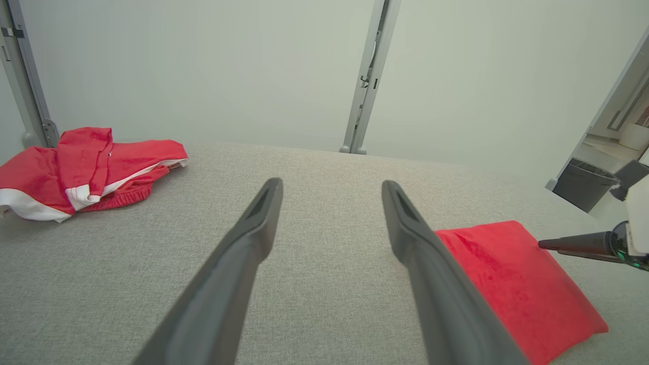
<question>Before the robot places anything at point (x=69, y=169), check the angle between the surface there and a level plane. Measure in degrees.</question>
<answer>about 9°</answer>
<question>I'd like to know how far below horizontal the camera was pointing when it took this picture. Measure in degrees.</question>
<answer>about 34°</answer>
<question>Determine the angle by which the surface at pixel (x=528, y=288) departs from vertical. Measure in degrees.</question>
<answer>about 79°</answer>
